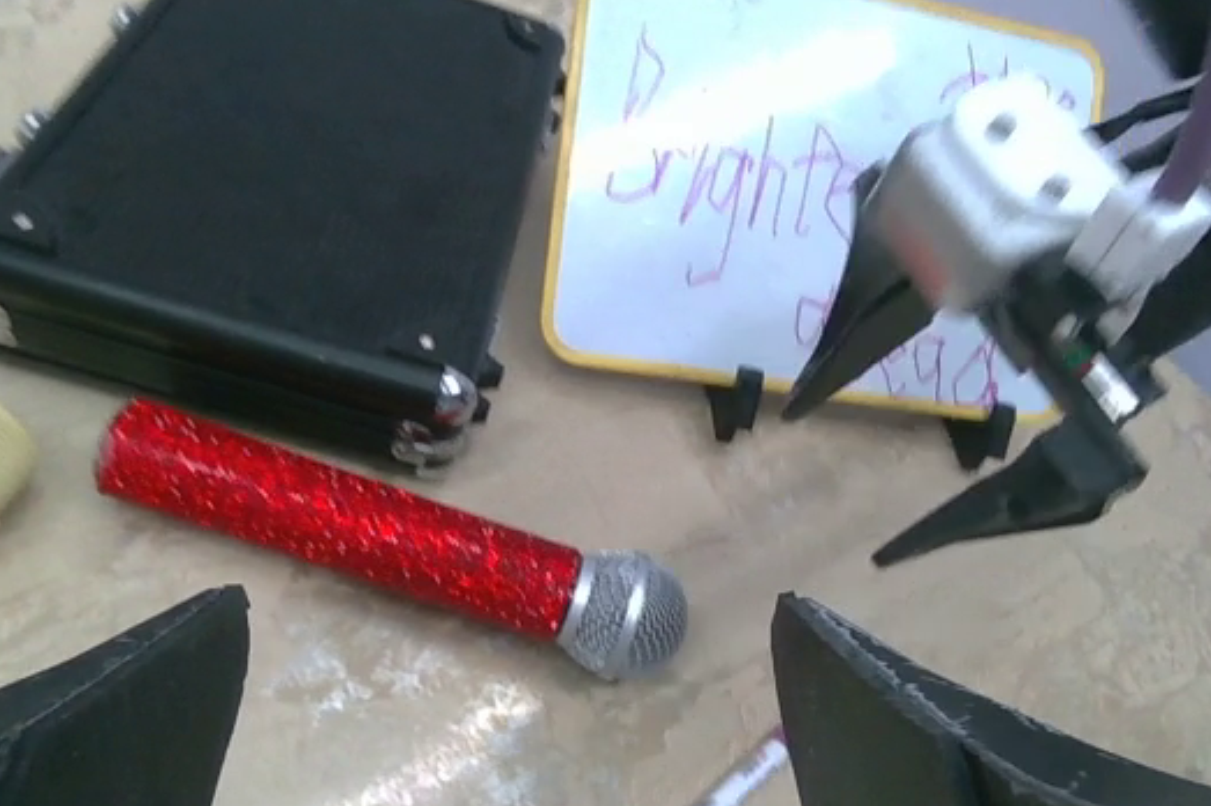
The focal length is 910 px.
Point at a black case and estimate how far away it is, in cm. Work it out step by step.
Location: (253, 225)
Edges: (37, 113), (513, 243)
Apparent size = √((513 − 37)² + (243 − 113)²) = 493 px
Physical size ≈ 20.7 cm
Depth = focal length × physical size / apparent size = 910 × 20.7 / 493 = 38.2 cm
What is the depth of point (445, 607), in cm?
34.8
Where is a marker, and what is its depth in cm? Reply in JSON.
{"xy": [758, 767], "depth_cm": 11.8}
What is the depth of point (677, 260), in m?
0.442
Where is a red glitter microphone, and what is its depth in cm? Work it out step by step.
Location: (614, 607)
Edges: (109, 426), (682, 638)
Apparent size = √((682 − 109)² + (638 − 426)²) = 611 px
Physical size ≈ 22.7 cm
Depth = focal length × physical size / apparent size = 910 × 22.7 / 611 = 33.8 cm
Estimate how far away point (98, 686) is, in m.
0.090
